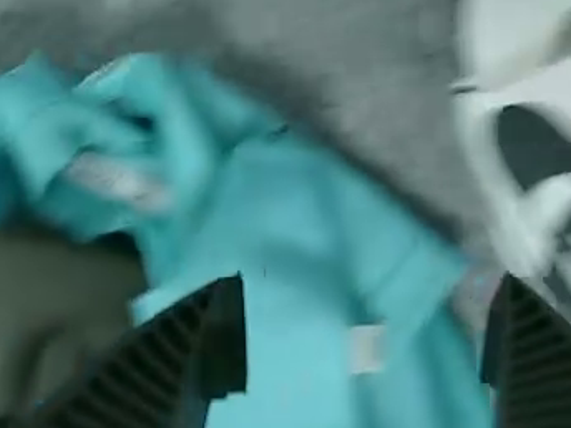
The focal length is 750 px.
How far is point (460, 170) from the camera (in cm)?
25.0
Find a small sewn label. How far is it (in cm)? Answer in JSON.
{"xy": [366, 337], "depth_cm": 23.0}
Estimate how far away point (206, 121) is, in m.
0.23
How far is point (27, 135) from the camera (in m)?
0.23
